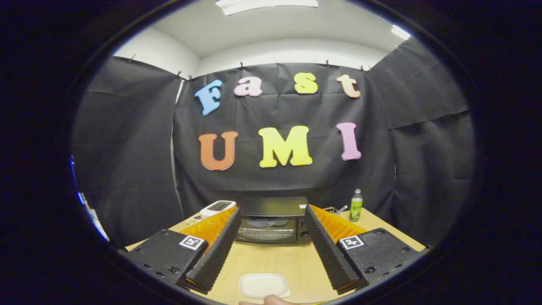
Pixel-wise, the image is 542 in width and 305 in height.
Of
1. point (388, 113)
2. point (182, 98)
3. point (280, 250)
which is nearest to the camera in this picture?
point (280, 250)

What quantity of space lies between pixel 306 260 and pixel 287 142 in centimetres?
79.6

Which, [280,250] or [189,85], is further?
[189,85]

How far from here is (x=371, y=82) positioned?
95.0 centimetres

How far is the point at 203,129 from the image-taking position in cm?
97.0

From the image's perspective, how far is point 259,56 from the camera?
3.591 ft

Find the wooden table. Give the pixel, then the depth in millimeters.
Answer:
(275, 258), 374 millimeters

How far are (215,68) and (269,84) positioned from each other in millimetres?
760

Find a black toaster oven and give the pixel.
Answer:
(273, 220)

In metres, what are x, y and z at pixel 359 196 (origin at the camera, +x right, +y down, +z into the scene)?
(0.428, 0.220, 0.576)

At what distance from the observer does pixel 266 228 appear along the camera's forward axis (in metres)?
0.44

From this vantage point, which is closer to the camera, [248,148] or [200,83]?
[248,148]

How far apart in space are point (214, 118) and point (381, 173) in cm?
140.7

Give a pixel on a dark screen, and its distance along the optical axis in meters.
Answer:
(217, 208), 0.568 meters

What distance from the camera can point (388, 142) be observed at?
86.1cm

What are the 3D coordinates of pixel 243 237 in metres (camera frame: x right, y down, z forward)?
(-0.122, 0.364, 0.460)

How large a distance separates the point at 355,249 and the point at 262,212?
468 millimetres

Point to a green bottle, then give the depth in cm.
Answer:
[356, 206], 56.2 cm

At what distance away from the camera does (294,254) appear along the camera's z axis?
0.39 m

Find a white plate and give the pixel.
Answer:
(263, 284)

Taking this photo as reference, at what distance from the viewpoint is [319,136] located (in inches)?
36.45

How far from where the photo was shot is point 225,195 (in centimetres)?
86.7
